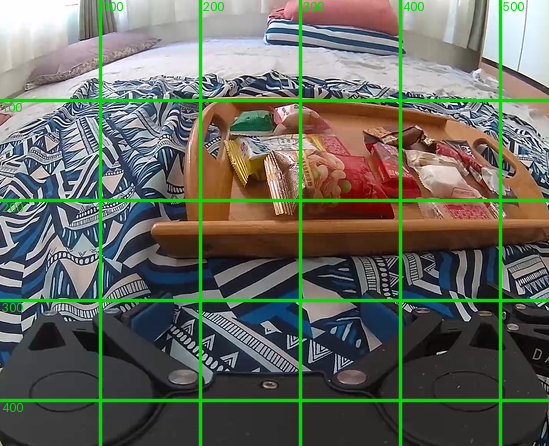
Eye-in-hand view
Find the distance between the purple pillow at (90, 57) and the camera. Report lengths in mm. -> The z-distance from the camera to the purple pillow at (90, 57) is 899 millimeters.
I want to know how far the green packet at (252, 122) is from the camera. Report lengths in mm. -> The depth of the green packet at (252, 122) is 252 millimeters.
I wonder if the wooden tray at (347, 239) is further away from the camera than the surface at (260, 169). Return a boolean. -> False
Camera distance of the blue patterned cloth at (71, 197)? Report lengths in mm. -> In this image, the depth of the blue patterned cloth at (71, 197) is roughly 207 millimeters.
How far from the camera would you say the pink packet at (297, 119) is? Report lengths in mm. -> In camera coordinates, the pink packet at (297, 119) has a depth of 279 millimeters.
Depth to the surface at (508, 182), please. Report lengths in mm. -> From the viewpoint of this photo, the surface at (508, 182) is 241 millimeters away.
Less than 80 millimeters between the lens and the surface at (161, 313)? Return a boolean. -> False
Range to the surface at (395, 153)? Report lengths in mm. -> From where the picture was taken, the surface at (395, 153) is about 241 millimeters away.
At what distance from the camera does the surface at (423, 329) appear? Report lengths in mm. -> The range from the camera to the surface at (423, 329) is 78 millimeters.
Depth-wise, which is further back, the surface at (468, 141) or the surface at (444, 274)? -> As for the surface at (468, 141) and the surface at (444, 274), the farther away is the surface at (468, 141).
